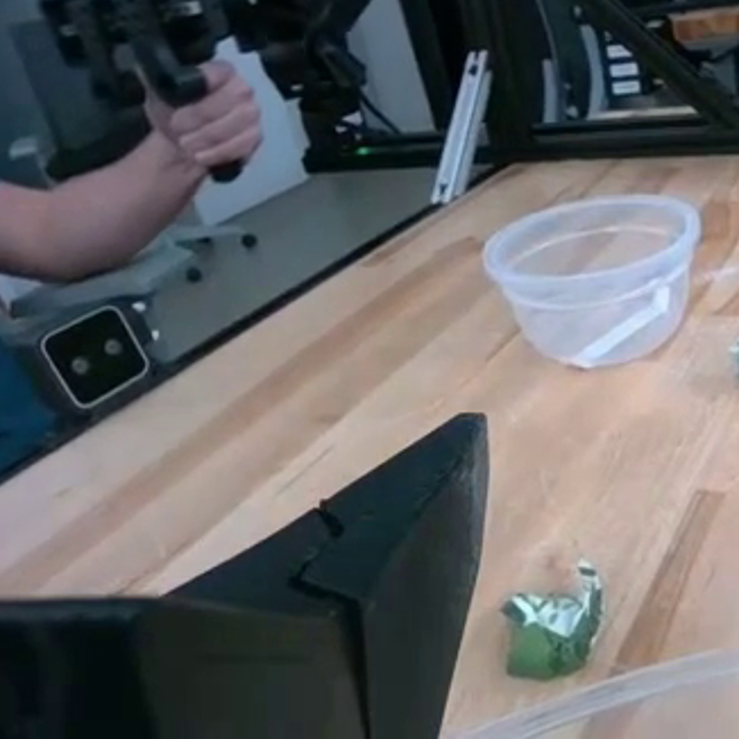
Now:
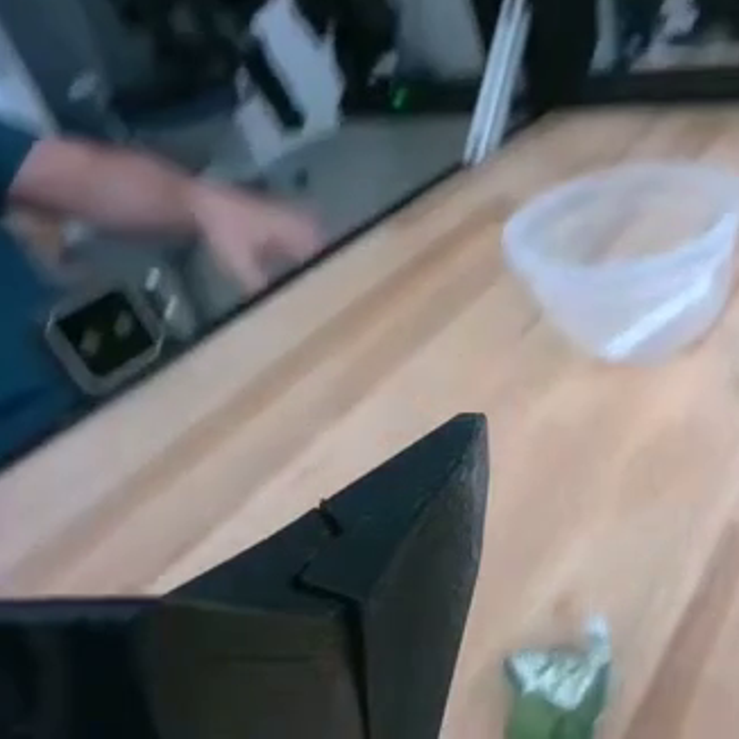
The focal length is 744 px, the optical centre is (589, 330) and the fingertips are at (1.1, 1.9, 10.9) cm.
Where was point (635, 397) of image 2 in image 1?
[607, 395]
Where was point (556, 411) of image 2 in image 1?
[536, 409]
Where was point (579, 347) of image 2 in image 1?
[554, 356]
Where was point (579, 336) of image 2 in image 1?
[553, 346]
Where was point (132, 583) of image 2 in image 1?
[129, 581]
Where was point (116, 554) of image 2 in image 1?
[110, 555]
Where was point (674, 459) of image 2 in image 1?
[644, 443]
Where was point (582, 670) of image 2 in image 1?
[576, 606]
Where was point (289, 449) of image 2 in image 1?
[283, 454]
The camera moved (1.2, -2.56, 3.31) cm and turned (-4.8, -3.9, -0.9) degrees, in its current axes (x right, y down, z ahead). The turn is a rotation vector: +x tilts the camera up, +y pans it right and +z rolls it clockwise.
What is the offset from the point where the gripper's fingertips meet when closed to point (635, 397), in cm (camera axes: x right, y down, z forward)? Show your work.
In image 1: (607, 395)
Lens distortion: small
With the camera's turn undone = (607, 395) rotated by (4.8, 3.9, 0.9) degrees = (657, 333)
Shift in y = 333 − 397 = -64 px
Pixels from centre = 333 − 330 = 3 px
Depth = (focal length × move down − pixels from centre × move ahead) ÷ shift = (744 × (-2.56) − 3 × 3.31) ÷ (-64) = (-1904.64 − 9.93) ÷ (-64) = -1914.57 ÷ (-64) = 29.9 cm
Right of the camera = (x − centre x) × depth ÷ focal length = (635 − 589) × 29.9 ÷ 744 = 1.8 cm
Down from the camera = (y − centre y) × depth ÷ focal length = (397 − 330) × 29.9 ÷ 744 = 2.7 cm
Offset = (right, down, depth) − fingertips = (1.8, 2.7, 29.9) − (1.1, 1.9, 10.9) = (0.7, 0.8, 19.0) cm
Between the fingers? no
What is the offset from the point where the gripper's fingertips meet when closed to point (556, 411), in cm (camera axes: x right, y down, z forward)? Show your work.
In image 1: (536, 409)
Lens distortion: small
With the camera's turn undone = (536, 409) rotated by (4.8, 3.9, 0.9) degrees = (586, 346)
Shift in y = 346 − 411 = -65 px
Pixels from centre = 346 − 330 = 16 px
Depth = (focal length × move down − pixels from centre × move ahead) ÷ shift = (744 × (-2.56) − 16 × 3.31) ÷ (-65) = (-1904.64 − 52.96) ÷ (-65) = -1957.6 ÷ (-65) = 30.1 cm
Right of the camera = (x − centre x) × depth ÷ focal length = (556 − 589) × 30.1 ÷ 744 = -1.3 cm
Down from the camera = (y − centre y) × depth ÷ focal length = (411 − 330) × 30.1 ÷ 744 = 3.3 cm
Offset = (right, down, depth) − fingertips = (-1.3, 3.3, 30.1) − (1.1, 1.9, 10.9) = (-2.4, 1.4, 19.2) cm
Between the fingers? no
